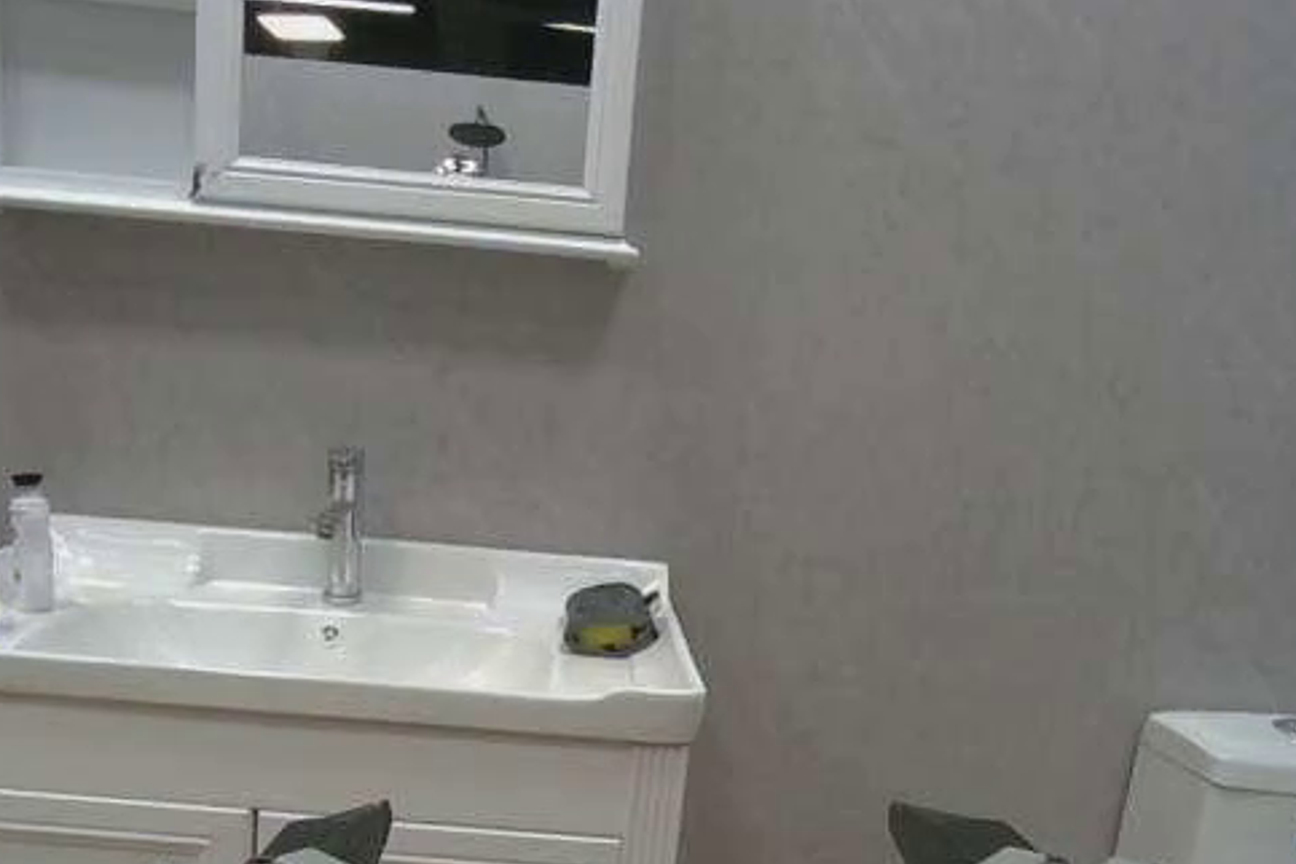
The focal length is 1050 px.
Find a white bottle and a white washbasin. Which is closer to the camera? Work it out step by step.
White bottle: pixel (28, 513), depth ≈ 110.0 cm
White washbasin: pixel (194, 615), depth ≈ 123.5 cm
Compare the depths: 110.0 < 123.5
Answer: white bottle
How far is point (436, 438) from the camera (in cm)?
132.8
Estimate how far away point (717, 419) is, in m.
1.330
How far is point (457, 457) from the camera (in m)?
1.334
